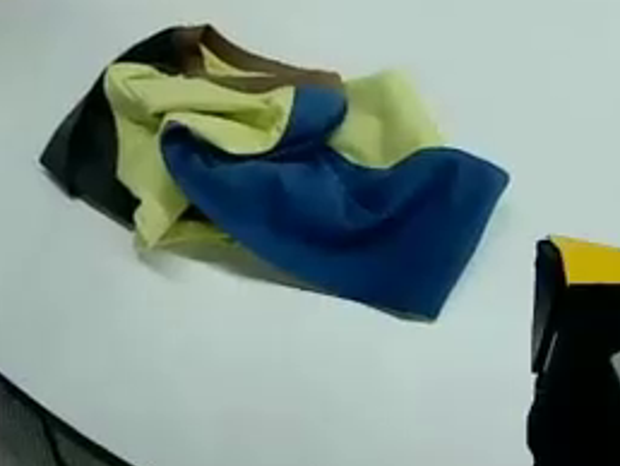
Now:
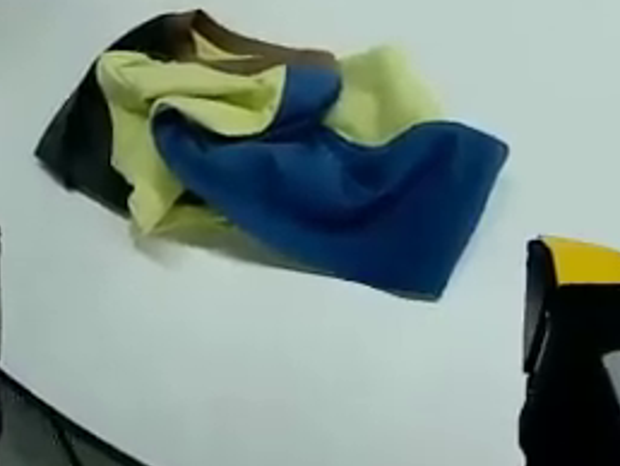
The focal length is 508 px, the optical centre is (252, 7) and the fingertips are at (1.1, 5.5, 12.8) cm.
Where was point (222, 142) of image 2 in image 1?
[229, 160]
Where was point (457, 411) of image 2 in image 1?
[458, 426]
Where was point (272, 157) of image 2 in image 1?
[278, 177]
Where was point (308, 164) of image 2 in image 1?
[313, 185]
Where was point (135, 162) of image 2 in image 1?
[140, 174]
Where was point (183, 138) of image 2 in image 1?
[191, 154]
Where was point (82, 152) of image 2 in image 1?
[86, 161]
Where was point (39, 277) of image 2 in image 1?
[41, 284]
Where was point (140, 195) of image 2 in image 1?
[147, 209]
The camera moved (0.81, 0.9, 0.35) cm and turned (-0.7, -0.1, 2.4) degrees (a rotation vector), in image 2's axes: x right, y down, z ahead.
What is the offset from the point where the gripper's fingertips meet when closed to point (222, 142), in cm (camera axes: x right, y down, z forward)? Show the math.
In image 1: (229, 160)
Lens distortion: small
With the camera's turn undone = (229, 160) rotated by (0.7, 0.1, -2.4) degrees = (236, 154)
Shift in x = 236 - 222 = 14 px
Pixels from centre = 236 - 252 = -16 px
Depth = (focal length · move right - pixels from centre · move ahead) / shift = (508 · 0.81 - (-16) · 0.35) / 14 = (411.48 - (-5.6)) / 14 = 417.08 / 14 = 29.8 cm
Right of the camera ≈ -1.8 cm
Down from the camera ≈ 8.1 cm
Offset = (right, down, depth) - fingertips = (-1.8, 8.1, 29.8) - (1.1, 5.5, 12.8) = (-2.9, 2.6, 17.0) cm
Is that point where the fingertips would close? no
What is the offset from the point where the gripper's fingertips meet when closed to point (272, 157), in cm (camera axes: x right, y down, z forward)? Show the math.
In image 1: (278, 177)
Lens distortion: small
With the camera's turn undone = (278, 177) rotated by (0.7, 0.1, -2.4) degrees = (286, 169)
Shift in x = 286 - 272 = 14 px
Pixels from centre = 286 - 252 = 34 px
Depth = (focal length · move right - pixels from centre · move ahead) / shift = (508 · 0.81 - 34 · 0.35) / 14 = (411.48 - 11.9) / 14 = 399.58 / 14 = 28.5 cm
Right of the camera ≈ 1.1 cm
Down from the camera ≈ 8.7 cm
Offset = (right, down, depth) - fingertips = (1.1, 8.7, 28.5) - (1.1, 5.5, 12.8) = (0.0, 3.2, 15.7) cm
Is that point where the fingertips would close? no
